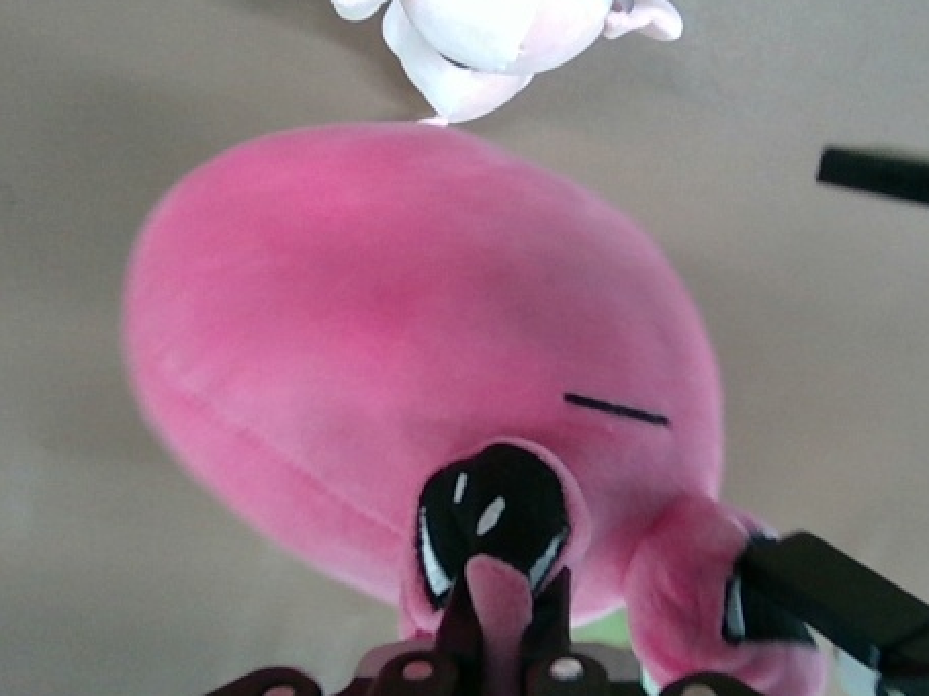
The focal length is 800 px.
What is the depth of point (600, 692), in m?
0.113
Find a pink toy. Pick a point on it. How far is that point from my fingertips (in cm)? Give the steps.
Where the fingertips would meet: at (511, 640), depth ≈ 16.4 cm
Pink toy: at (406, 346), depth ≈ 18.8 cm
Forward = object depth - fingertip depth = 18.8 - 16.4 = 2.4 cm
Right of the fingertips ≈ -2.6 cm
Down from the fingertips ≈ -6.1 cm
Distance = sqrt(forward^2 + right^2 + down^2) = sqrt(2.4^2 + (-2.6)^2 + (-6.1)^2) = 7.1 cm
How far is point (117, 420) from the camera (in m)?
0.537
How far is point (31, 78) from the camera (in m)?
0.442
